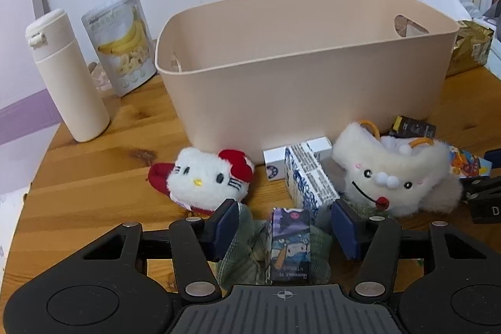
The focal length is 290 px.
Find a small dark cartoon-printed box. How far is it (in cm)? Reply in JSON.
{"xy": [289, 238], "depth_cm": 16.6}
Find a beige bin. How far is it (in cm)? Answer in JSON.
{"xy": [259, 72], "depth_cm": 19.6}
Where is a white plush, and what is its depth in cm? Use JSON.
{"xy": [193, 185], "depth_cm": 21.0}
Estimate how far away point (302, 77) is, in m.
0.208
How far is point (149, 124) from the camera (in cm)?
34.6
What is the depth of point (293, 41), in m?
0.398
